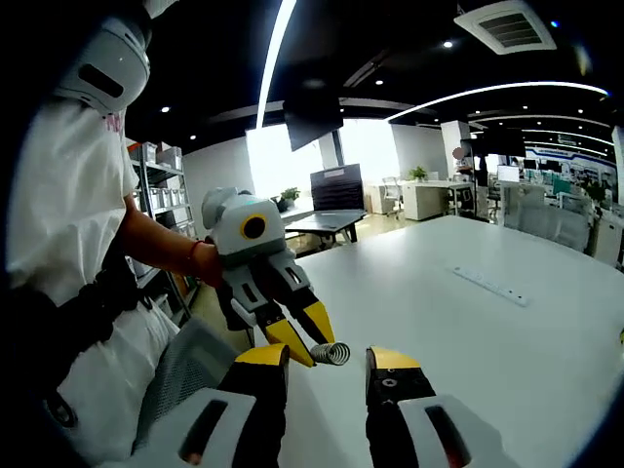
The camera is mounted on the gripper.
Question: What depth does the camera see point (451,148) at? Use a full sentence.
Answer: The distance from the camera to point (451,148) is 439.0 cm.

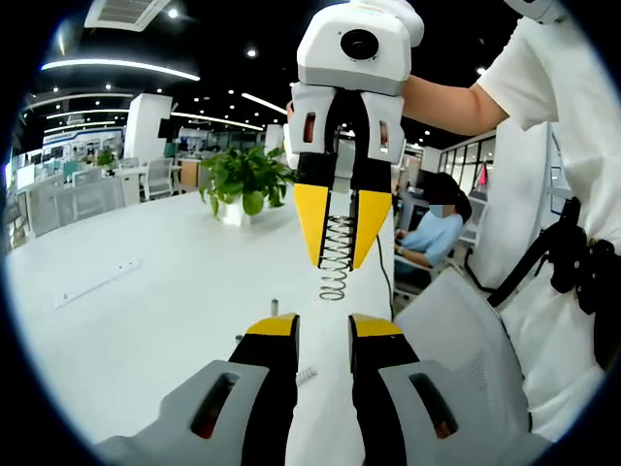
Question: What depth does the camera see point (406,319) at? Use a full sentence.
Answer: The distance from the camera to point (406,319) is 34.3 cm.

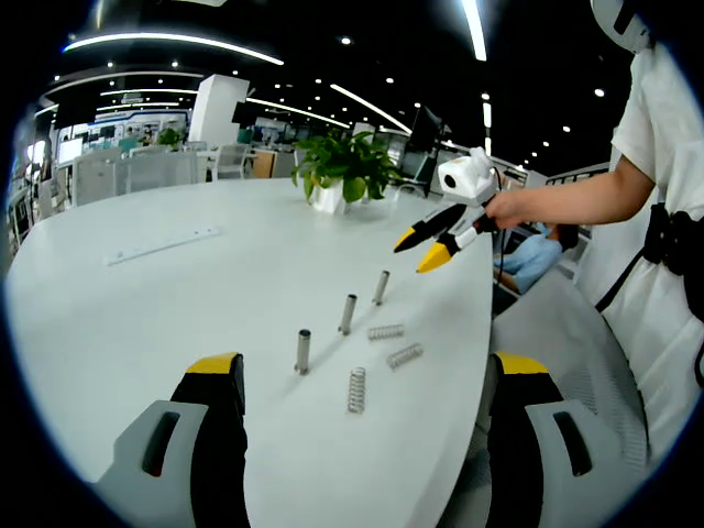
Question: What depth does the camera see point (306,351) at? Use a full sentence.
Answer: The distance from the camera to point (306,351) is 20.8 cm.

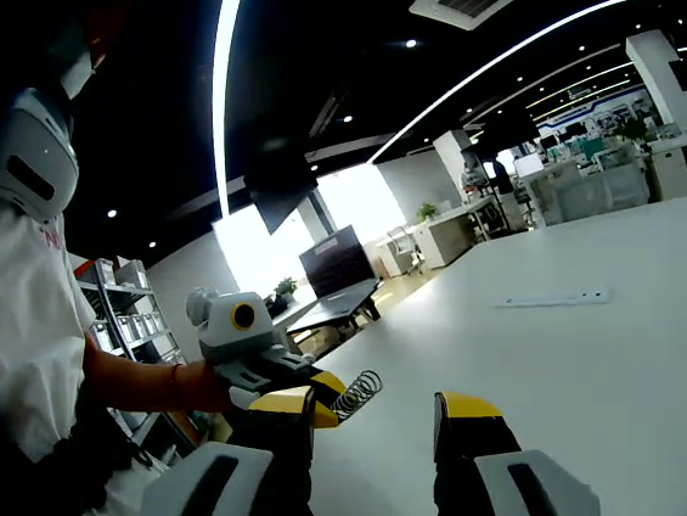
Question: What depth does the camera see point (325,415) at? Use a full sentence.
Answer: The distance from the camera to point (325,415) is 14.8 cm.

